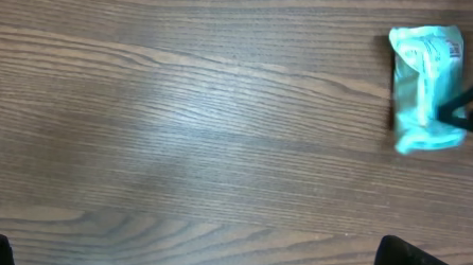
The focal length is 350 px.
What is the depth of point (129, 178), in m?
0.331
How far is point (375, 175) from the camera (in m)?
0.361
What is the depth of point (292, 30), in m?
0.348
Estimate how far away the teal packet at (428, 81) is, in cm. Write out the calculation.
True size ≈ 12.6 cm
Edges: (425, 27), (432, 150)
Size in pixels = √((432 - 425)² + (150 - 27)²) = 123 px
Distance = focal length × true size / size in pixels = 350 × 12.6 / 123 = 35.9 cm
